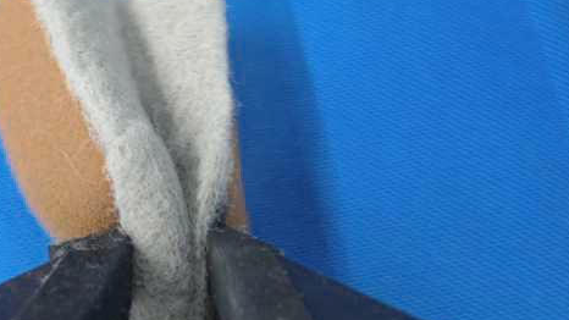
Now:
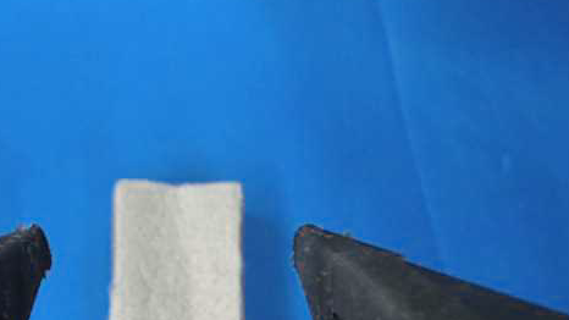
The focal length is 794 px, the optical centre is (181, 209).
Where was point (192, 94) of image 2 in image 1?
out of view
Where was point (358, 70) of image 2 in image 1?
out of view
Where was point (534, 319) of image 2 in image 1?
on the gripper
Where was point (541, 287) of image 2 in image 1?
out of view
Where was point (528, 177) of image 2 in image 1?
out of view
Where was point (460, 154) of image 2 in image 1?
out of view
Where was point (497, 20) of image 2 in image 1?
out of view
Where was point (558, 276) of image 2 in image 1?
out of view
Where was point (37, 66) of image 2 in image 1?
out of view
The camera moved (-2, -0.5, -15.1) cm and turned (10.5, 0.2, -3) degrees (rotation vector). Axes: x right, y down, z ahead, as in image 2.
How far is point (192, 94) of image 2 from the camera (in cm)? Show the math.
Same point in image 1: out of view, so can't triangulate
Depth: about 38.5 cm
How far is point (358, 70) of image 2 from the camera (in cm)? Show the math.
Same point in image 1: out of view, so can't triangulate
Depth: about 39.3 cm
